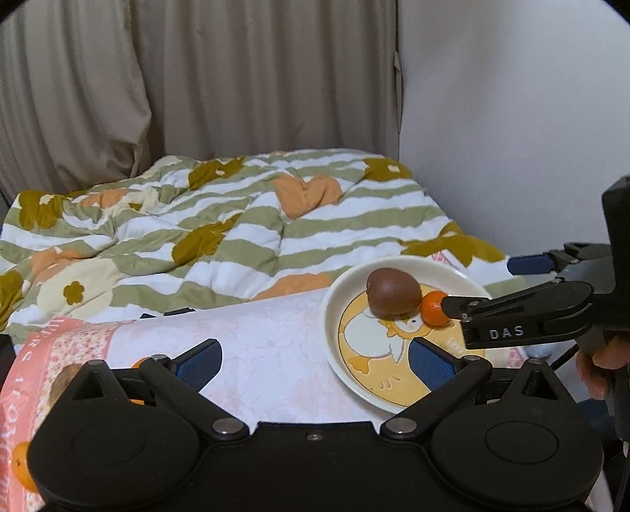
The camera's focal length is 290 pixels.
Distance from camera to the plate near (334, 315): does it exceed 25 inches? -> No.
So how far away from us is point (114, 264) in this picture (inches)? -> Around 25 inches.
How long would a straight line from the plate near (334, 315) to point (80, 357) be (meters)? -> Around 0.32 meters.
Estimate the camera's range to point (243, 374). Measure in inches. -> Around 11 inches.
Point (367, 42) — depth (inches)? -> Around 39 inches.
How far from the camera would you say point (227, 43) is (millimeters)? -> Around 902 millimeters.
